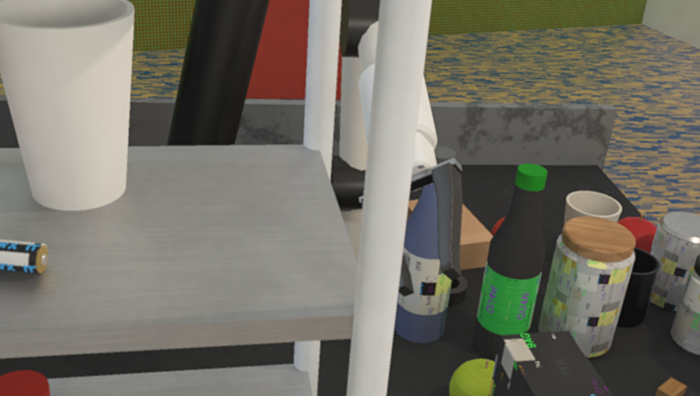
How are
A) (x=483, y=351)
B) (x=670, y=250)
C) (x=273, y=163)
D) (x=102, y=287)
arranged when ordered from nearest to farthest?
(x=102, y=287) → (x=273, y=163) → (x=483, y=351) → (x=670, y=250)

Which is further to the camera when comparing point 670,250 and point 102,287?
point 670,250

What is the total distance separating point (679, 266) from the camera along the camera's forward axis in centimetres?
99.1

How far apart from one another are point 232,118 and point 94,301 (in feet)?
1.853

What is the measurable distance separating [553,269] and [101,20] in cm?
63.4

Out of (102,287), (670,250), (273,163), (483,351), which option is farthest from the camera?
(670,250)

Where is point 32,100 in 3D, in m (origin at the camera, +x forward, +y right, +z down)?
(0.383, -0.152, -0.047)

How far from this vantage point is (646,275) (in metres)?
0.953

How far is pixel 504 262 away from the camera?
0.854m

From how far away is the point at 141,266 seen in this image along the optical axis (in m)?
0.378

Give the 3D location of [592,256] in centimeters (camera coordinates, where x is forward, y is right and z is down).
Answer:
(86.5, 26.1, 6.2)

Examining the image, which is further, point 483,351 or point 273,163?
point 483,351

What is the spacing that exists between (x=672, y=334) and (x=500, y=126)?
1.611ft

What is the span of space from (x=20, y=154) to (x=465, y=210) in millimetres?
757

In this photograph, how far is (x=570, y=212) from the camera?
1.055 metres

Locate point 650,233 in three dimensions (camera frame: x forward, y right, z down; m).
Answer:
(1.081, 0.403, 0.048)

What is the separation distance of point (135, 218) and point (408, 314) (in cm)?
55.1

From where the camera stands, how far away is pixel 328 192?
0.455m

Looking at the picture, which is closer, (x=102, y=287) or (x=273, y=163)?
(x=102, y=287)

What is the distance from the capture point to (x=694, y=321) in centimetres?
93.0

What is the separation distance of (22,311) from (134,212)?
0.305ft

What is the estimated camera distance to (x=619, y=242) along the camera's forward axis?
87.8 centimetres

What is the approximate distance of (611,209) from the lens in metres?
1.077
